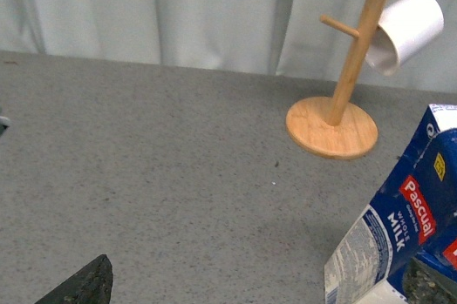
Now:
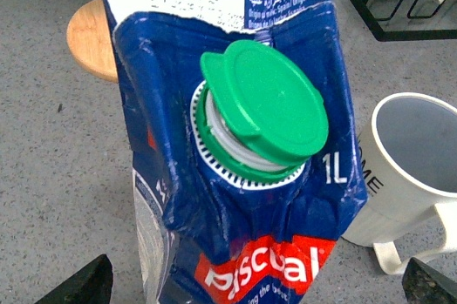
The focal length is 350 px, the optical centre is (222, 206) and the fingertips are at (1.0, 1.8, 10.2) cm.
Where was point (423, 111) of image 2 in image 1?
out of view
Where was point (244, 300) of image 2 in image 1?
out of view
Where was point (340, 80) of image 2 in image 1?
out of view
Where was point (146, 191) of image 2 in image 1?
[374, 219]
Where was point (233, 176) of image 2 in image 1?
out of view
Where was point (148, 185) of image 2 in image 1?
[378, 216]
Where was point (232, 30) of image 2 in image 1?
out of view
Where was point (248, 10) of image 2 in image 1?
out of view
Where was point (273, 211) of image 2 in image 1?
out of view
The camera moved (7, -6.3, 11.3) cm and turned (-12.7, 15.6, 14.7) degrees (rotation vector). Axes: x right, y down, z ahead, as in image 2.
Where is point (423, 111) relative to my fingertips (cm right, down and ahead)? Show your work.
In image 1: out of view, so can't triangulate
Estimated depth ≈ 24.8 cm
Right of the camera ≈ 14.5 cm
Down from the camera ≈ -6.9 cm
Offset = (right, down, depth) - fingertips = (14.5, -6.9, 24.8) - (1.0, 1.8, 10.2) = (13.5, -8.7, 14.6) cm
Would the fingertips close on that exact spot? no
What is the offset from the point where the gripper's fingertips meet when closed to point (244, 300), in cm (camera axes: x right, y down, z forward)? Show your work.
In image 1: out of view, so can't triangulate
Estimated depth ≈ 9.8 cm
Right of the camera = (x - centre x) * depth / focal length = (244 - 222) * 9.8 / 350 = 0.6 cm
Down from the camera = (y - centre y) * depth / focal length = (300 - 206) * 9.8 / 350 = 2.6 cm
Offset = (right, down, depth) - fingertips = (0.6, 2.6, 9.8) - (1.0, 1.8, 10.2) = (-0.4, 0.8, -0.4) cm
Would the fingertips close on that exact spot? yes
